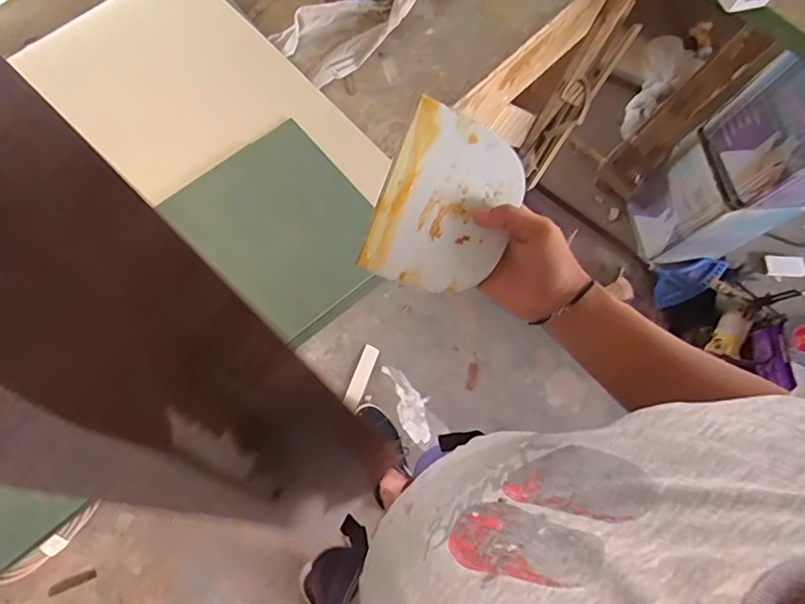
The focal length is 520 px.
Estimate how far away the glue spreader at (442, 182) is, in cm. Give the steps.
Opposite edges: (479, 123), (417, 289)
Actual span ≈ 14.9 cm
Apparent span = √((479 − 417)² + (289 − 123)²) = 177 px
Distance from the camera = focal length × actual span / apparent span = 520 × 14.9 / 177 = 43.8 cm
